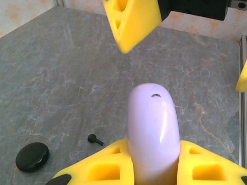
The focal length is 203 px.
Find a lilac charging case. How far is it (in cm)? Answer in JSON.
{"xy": [152, 134], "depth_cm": 7.1}
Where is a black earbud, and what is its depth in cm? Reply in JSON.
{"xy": [92, 138], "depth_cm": 36.9}
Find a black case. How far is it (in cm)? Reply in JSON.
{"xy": [32, 156], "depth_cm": 32.6}
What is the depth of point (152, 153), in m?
0.070
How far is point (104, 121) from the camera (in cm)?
40.7
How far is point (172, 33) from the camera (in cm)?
68.3
